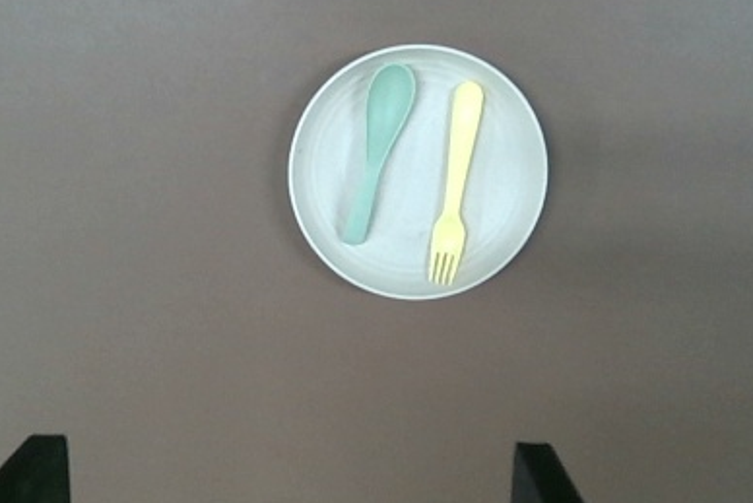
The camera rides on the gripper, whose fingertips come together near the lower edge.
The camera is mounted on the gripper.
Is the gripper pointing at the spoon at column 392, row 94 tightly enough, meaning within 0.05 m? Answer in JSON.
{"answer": false}
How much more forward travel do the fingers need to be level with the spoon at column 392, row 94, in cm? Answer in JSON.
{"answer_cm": 42.4}
